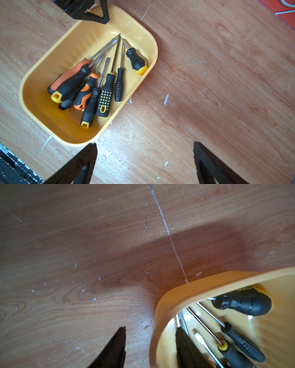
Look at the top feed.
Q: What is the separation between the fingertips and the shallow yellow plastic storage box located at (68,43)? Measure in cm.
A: 24.2 cm
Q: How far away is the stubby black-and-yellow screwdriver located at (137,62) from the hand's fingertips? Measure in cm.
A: 18.4 cm
